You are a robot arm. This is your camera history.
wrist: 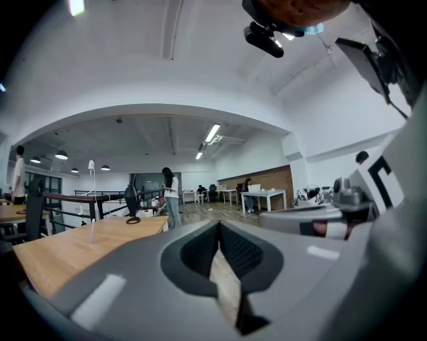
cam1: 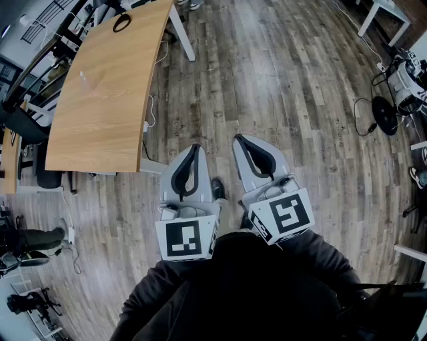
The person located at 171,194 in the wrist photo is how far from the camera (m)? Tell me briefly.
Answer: Somewhere near 2.08 m.
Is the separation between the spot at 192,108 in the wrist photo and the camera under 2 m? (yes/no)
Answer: Yes
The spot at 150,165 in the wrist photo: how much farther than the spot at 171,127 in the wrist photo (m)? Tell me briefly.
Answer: About 1.98 m.
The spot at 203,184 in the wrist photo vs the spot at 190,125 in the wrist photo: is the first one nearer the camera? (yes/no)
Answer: No
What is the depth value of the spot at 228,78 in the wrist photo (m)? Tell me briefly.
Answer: 1.56 m.
